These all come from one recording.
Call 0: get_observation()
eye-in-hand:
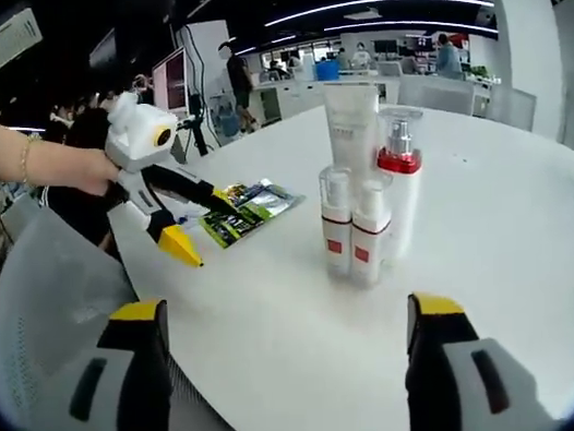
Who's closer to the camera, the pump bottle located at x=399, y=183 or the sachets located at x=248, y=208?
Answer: the pump bottle
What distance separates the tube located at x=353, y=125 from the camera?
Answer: approximately 0.188m
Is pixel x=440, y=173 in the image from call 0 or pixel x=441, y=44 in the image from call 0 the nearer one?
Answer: pixel x=440, y=173 in the image from call 0
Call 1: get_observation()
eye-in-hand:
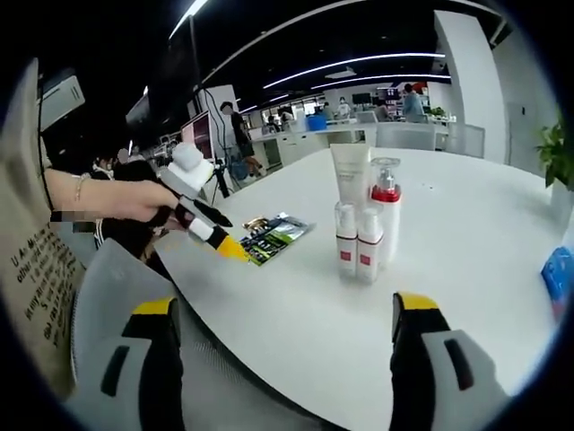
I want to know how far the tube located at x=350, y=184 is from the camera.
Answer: approximately 0.242m
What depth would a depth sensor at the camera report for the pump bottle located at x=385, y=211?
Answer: approximately 0.213m
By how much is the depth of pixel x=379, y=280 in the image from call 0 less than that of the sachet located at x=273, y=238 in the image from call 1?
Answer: 0.181m
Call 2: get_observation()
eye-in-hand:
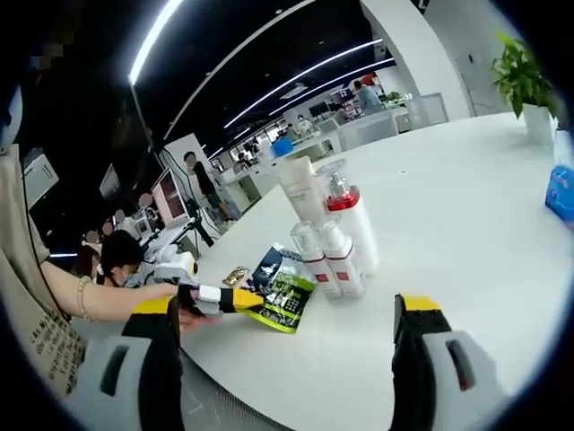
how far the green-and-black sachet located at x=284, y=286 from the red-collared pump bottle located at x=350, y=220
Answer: approximately 0.153m
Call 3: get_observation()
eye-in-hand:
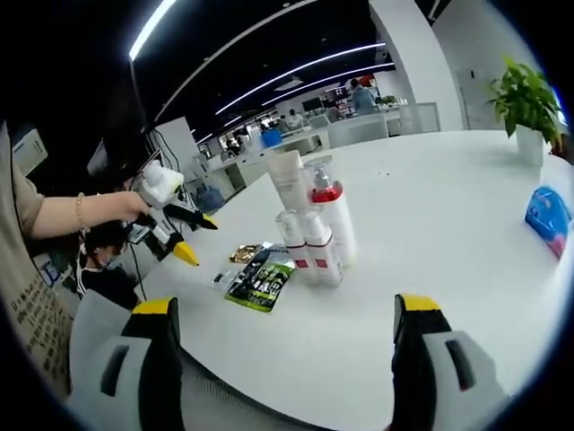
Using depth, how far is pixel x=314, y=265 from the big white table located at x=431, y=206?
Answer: approximately 0.275m
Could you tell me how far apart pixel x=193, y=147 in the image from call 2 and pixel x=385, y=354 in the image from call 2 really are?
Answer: approximately 5.008m
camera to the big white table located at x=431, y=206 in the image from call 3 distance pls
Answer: approximately 0.298m
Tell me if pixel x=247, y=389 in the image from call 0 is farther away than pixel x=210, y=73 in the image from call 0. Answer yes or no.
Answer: no
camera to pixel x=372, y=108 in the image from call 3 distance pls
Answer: approximately 3.051m
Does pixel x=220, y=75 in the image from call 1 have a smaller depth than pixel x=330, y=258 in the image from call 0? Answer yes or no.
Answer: no
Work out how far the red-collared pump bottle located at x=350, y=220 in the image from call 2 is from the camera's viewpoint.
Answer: approximately 0.207m
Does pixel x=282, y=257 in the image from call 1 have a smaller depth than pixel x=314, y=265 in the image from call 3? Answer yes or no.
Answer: no
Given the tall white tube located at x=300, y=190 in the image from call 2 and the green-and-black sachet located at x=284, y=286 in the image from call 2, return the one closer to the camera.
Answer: the tall white tube
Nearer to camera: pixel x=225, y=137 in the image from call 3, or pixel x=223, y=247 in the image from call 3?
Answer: pixel x=223, y=247 in the image from call 3
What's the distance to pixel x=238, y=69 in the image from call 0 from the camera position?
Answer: approximately 3.090m
